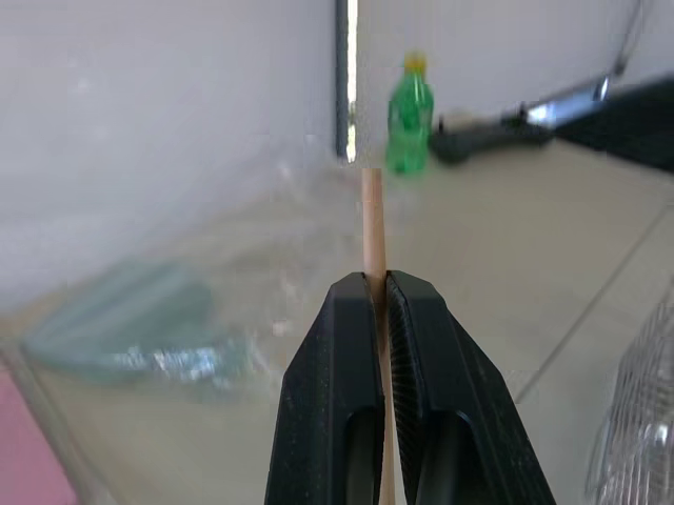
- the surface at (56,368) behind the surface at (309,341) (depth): 291 millimeters
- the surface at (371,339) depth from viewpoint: 69 millimeters
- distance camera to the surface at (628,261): 469 millimeters
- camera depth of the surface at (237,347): 360 millimeters
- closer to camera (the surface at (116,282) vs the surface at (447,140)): the surface at (116,282)
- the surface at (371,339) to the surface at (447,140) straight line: 638 millimeters
